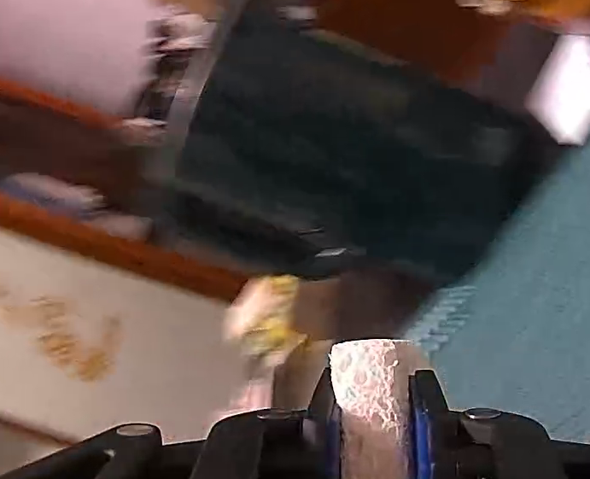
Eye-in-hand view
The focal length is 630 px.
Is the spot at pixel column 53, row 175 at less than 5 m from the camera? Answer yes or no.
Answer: Yes.
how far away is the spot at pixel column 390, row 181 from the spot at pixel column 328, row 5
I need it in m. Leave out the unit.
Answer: 1.78
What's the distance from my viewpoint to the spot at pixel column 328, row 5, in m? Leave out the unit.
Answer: 2.03
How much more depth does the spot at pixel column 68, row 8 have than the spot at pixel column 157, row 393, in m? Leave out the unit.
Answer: 0.61
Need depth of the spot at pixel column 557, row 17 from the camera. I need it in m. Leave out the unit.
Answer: 0.33
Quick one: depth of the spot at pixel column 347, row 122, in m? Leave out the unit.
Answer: 0.39
